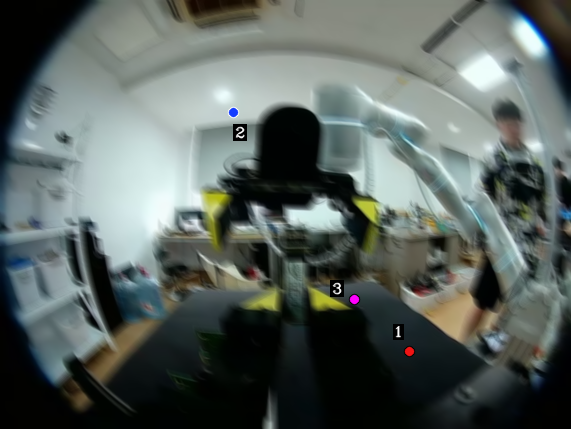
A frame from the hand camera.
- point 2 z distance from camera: 249 cm.
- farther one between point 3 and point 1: Point 3.
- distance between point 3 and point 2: 295 cm.
